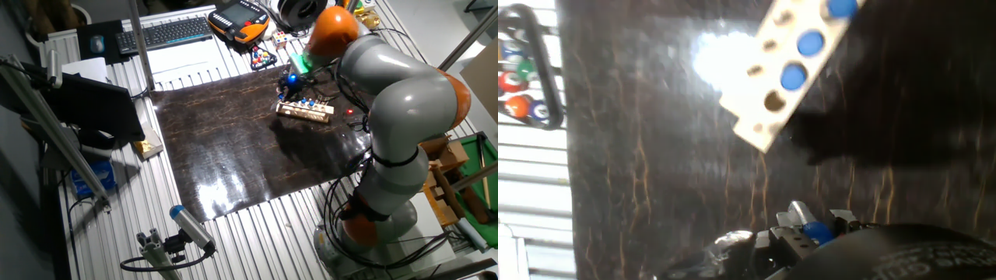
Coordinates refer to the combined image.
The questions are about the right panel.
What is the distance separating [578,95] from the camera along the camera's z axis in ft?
1.355

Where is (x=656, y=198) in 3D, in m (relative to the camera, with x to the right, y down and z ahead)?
(-0.119, 0.069, 0.437)

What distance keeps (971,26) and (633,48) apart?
1.177 feet

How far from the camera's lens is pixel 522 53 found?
39.1 centimetres

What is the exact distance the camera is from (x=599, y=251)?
46.1 centimetres

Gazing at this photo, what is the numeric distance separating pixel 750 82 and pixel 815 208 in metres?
0.169

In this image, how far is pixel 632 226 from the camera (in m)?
0.448

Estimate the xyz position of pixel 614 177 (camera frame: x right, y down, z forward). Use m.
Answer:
(-0.170, 0.044, 0.435)

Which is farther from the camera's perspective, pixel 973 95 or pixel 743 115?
pixel 973 95

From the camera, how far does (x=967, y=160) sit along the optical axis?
1.305 ft

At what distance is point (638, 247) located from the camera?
0.455 m

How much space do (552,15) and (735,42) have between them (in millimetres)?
206

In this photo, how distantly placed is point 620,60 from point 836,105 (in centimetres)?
24.8

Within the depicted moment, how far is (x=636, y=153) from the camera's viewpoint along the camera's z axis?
0.425 meters

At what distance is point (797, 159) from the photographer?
41.1cm

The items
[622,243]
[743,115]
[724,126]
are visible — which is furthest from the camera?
[622,243]

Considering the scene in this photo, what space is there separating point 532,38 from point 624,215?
0.755 feet

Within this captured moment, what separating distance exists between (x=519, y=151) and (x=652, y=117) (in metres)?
0.178

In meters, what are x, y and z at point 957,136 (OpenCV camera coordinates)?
(0.227, -0.006, 0.392)

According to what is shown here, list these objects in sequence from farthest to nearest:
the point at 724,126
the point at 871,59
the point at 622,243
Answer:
the point at 622,243, the point at 724,126, the point at 871,59

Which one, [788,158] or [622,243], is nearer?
[788,158]

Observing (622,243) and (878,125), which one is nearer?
(878,125)

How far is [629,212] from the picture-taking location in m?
0.444
